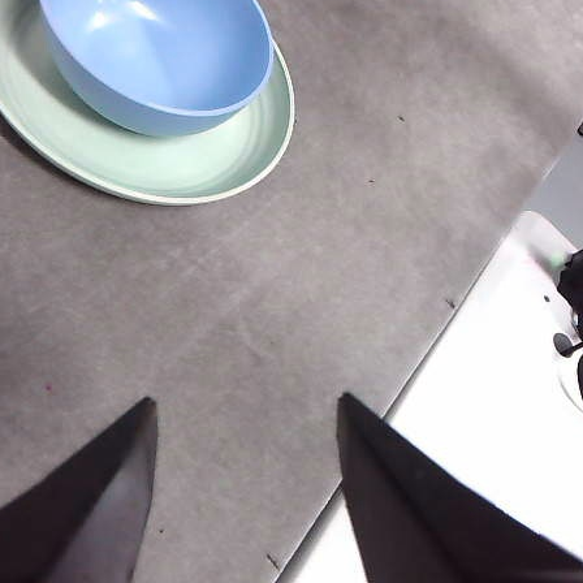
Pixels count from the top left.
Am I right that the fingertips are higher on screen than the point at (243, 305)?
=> no
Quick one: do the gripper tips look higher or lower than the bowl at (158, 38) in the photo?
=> lower
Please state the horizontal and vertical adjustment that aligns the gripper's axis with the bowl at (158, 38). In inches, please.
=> 2 inches to the left, then 3 inches up
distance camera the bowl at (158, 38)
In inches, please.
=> 16 inches
